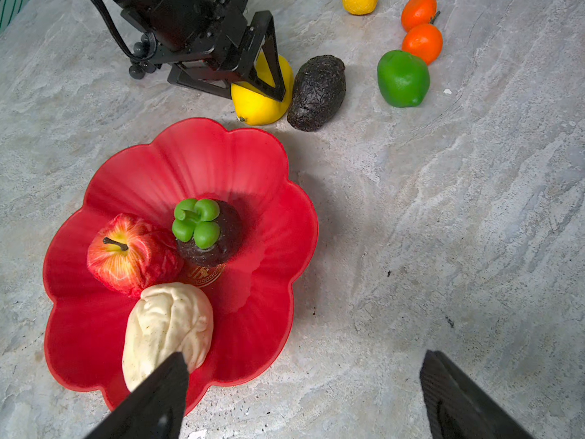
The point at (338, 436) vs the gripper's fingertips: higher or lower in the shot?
lower
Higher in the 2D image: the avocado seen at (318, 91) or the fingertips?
the avocado seen at (318, 91)
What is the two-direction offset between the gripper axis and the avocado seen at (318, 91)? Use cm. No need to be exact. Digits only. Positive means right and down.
2, -6
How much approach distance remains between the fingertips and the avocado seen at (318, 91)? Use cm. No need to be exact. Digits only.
25
